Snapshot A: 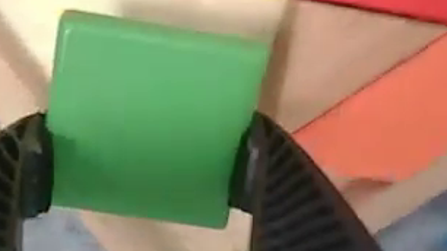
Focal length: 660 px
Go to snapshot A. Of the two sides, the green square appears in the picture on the left.
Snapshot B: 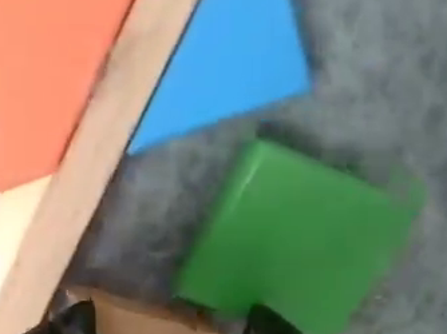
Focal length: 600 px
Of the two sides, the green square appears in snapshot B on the right.
